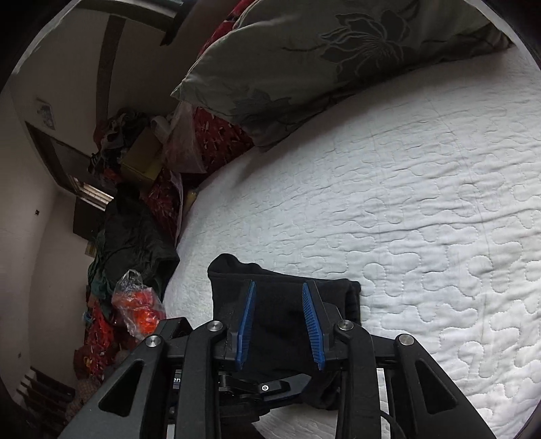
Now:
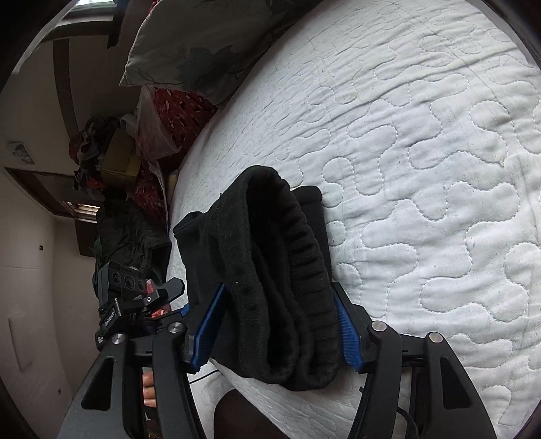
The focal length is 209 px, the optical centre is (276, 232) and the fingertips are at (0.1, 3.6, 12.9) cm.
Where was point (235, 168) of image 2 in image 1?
[282, 230]
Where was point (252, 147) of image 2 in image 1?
[304, 222]
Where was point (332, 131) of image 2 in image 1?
[377, 242]
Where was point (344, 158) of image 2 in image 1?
[381, 265]
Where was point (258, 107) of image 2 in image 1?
[313, 183]
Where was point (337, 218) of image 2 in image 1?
[366, 304]
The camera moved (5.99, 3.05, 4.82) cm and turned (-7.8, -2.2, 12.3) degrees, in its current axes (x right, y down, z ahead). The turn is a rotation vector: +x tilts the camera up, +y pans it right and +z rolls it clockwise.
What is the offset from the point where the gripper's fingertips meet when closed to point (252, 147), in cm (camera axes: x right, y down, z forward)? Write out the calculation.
Same point in image 1: (304, 222)
Lens distortion: small
Corrected for the turn = (304, 222) rotated by (7.8, 2.2, -12.3) degrees = (307, 186)
Disparity in x = 307 − 252 = 55 px
Pixels from centre = 307 − 276 = 31 px
Depth = (focal length × move right − pixels from centre × move ahead) / disparity = (209 × 5.99 − 31 × 4.82) / 55 = (1251.91 − 149.42) / 55 = 1102.49 / 55 = 20.0 cm
Right of the camera ≈ -2.5 cm
Down from the camera ≈ -8.7 cm
Offset = (right, down, depth) − fingertips = (-2.5, -8.7, 20.0) − (0.1, 3.6, 12.9) = (-2.6, -12.3, 7.1) cm
Between the fingers? no
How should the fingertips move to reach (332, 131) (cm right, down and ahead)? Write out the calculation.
Same point in image 1: (377, 242)
Lens distortion: too large to triangulate
Depth by eye ≈ 12.0 cm
Right of the camera ≈ 3.6 cm
Down from the camera ≈ -6.5 cm
Offset = (right, down, depth) − fingertips = (3.6, -6.5, 12.0) − (0.1, 3.6, 12.9) = (3.5, -10.1, -0.9) cm
Between the fingers? no
